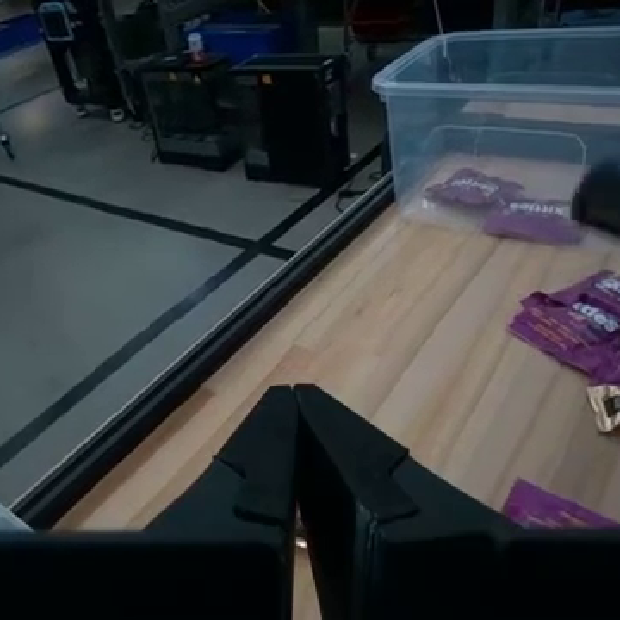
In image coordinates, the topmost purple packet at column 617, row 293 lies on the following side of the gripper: right.
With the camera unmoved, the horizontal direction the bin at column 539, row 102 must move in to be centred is left.
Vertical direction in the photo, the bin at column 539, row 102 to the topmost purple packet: down.
